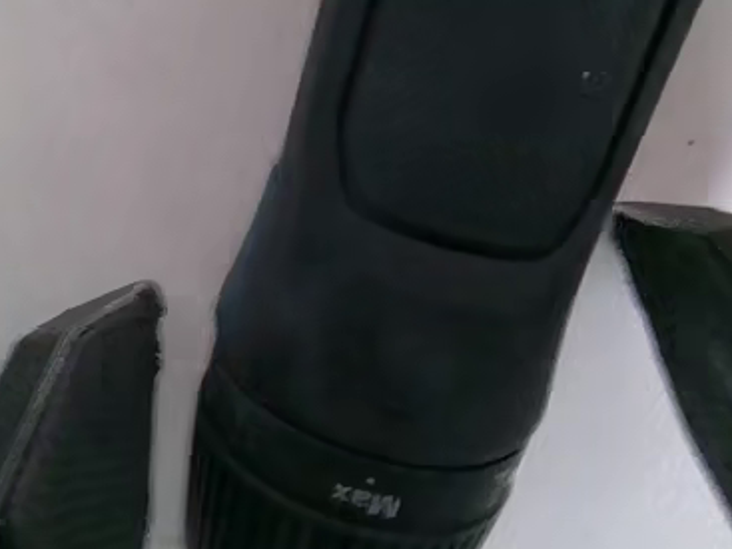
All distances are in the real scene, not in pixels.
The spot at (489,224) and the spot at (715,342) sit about 1.0 in from each other.
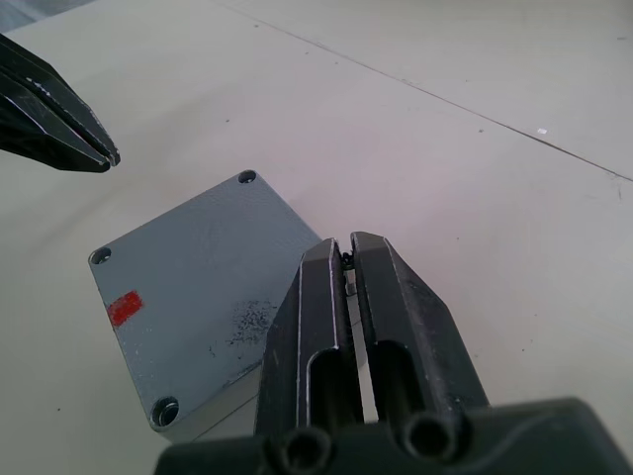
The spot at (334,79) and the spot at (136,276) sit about 9.1 in from each other.
